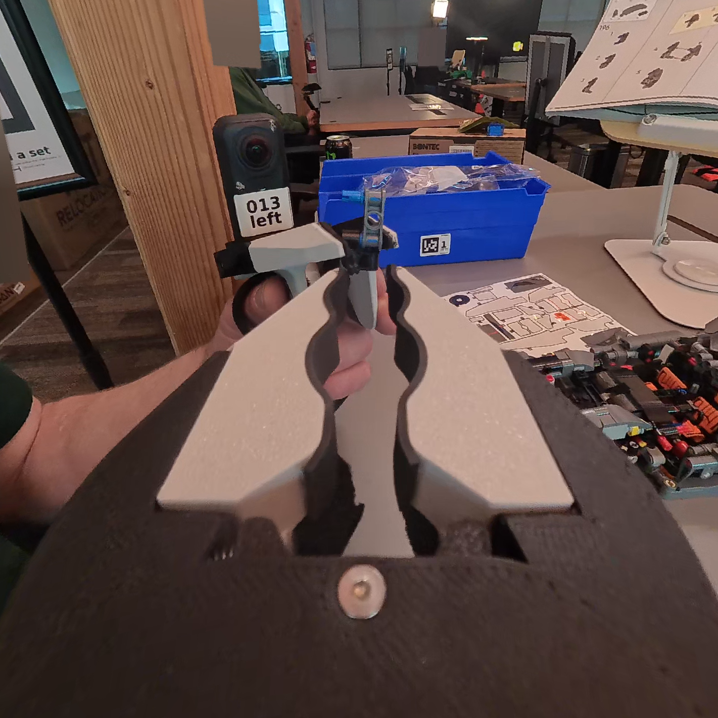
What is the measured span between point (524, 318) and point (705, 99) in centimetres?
27.5

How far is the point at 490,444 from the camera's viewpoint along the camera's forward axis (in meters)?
0.074

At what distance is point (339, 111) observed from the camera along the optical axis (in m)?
2.043

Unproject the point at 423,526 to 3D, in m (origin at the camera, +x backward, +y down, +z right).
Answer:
(-0.264, 0.100, 0.040)

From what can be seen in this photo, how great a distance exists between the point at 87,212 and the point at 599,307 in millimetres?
3168

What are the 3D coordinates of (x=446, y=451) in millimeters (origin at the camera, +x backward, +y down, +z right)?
(-73, 16, 15)

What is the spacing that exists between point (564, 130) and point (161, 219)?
16.454 feet

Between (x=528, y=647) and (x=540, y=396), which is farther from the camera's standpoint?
(x=540, y=396)

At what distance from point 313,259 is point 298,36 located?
205.87 inches

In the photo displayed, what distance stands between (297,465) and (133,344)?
6.757ft

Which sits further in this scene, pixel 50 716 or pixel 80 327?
pixel 80 327

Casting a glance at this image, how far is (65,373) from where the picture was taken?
171.8 centimetres

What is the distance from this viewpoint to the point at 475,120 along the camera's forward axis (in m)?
0.931

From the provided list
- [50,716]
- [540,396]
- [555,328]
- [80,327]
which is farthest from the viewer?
[80,327]

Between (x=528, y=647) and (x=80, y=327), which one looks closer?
(x=528, y=647)

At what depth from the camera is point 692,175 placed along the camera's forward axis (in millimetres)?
2684

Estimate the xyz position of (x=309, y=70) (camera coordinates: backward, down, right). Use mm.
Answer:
(-4462, -3445, -588)

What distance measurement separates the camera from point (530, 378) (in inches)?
3.43

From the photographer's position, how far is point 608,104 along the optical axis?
1.450 feet

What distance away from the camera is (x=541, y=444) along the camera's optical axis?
7.4cm

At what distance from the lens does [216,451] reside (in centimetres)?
7.4

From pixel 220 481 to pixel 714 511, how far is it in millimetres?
328

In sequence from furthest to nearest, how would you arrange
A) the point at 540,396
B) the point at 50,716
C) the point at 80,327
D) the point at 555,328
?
the point at 80,327 → the point at 555,328 → the point at 540,396 → the point at 50,716
